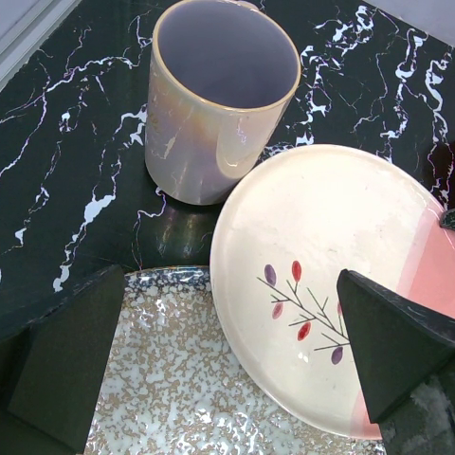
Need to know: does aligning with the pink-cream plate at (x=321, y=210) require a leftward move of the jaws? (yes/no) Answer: no
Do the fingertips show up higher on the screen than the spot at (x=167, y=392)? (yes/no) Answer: Yes.
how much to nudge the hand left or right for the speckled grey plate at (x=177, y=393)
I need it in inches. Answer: Best guess: 1.4 inches left.
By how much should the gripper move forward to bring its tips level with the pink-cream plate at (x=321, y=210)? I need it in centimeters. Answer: 11.8 centimeters.
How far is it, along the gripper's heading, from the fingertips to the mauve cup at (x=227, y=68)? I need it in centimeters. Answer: Around 16.3 centimeters forward.
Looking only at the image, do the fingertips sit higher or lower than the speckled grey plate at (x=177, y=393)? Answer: The fingertips are higher in the image.
